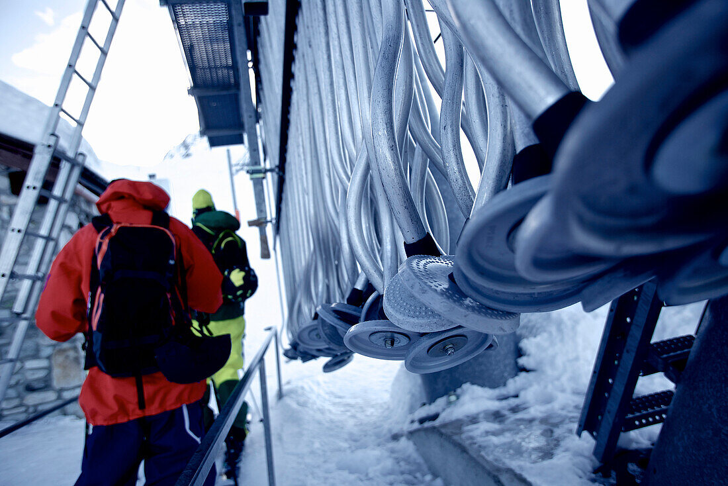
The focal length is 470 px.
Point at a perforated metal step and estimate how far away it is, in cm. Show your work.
Position in the image: (647, 410)
Endpoints: (621, 427), (674, 393)
Span in pixels = sqrt((674 - 621)**2 + (427 - 393)**2) = 63 px
Physical span ~ 19.4 cm
Depth = focal length * physical span / span in pixels = 470 * 19.4 / 63 = 144.7 cm
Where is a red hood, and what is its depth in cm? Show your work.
Position in the image: (134, 194)
Endpoints: (98, 198), (168, 195)
Span in pixels = sqrt((168 - 98)**2 + (198 - 195)**2) = 70 px
Physical span ~ 24.1 cm
Depth = focal length * physical span / span in pixels = 470 * 24.1 / 70 = 161.8 cm
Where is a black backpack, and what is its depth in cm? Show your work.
Position in the image: (144, 307)
Endpoints: (106, 214), (170, 380)
Span in pixels = sqrt((170 - 106)**2 + (380 - 214)**2) = 178 px
Physical span ~ 55.8 cm
Depth = focal length * physical span / span in pixels = 470 * 55.8 / 178 = 147.3 cm
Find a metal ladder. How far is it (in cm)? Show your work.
Position in the image: (627, 371)
Endpoints: (602, 463), (654, 282)
Span in pixels = sqrt((654 - 602)**2 + (463 - 282)**2) = 188 px
Physical span ~ 55.6 cm
Depth = focal length * physical span / span in pixels = 470 * 55.6 / 188 = 139.0 cm
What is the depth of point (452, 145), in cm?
80.5
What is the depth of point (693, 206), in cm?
46.5
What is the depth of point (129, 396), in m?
1.476
